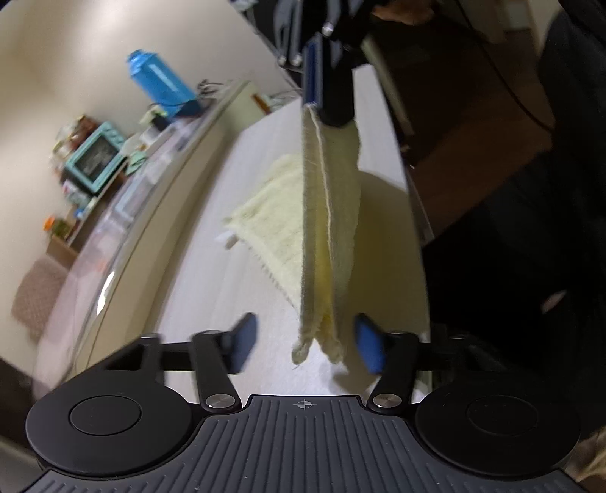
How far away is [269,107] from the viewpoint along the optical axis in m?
0.92

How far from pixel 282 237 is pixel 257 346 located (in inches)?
4.48

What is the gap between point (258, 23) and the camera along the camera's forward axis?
2.421 feet

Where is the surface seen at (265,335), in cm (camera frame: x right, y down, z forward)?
(-3.4, 7.3, 23.7)

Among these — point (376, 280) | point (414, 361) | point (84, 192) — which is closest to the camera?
point (414, 361)

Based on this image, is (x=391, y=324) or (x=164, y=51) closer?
(x=391, y=324)

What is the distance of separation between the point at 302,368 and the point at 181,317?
8.10 inches

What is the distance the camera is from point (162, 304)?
38.3 cm

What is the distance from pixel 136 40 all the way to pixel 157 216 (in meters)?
1.24

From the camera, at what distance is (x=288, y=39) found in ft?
0.55

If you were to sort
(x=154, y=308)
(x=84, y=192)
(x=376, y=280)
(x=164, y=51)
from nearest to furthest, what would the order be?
(x=376, y=280), (x=154, y=308), (x=164, y=51), (x=84, y=192)

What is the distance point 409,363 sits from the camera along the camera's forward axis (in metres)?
0.08

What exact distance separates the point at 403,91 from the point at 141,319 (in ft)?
6.44

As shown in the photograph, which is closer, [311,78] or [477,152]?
[311,78]

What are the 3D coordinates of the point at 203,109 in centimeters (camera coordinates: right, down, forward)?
(-27.2, -38.2, 66.8)

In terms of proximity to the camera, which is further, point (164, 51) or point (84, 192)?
point (84, 192)

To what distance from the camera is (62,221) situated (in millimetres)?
1238

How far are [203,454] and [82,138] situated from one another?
6.455ft

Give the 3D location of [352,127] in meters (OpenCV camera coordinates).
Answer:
(0.027, -0.070, 0.151)

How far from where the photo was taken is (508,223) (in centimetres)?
30.5

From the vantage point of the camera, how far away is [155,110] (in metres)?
0.83

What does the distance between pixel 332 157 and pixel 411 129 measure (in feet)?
4.20

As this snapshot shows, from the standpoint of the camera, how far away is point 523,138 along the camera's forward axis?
927 millimetres
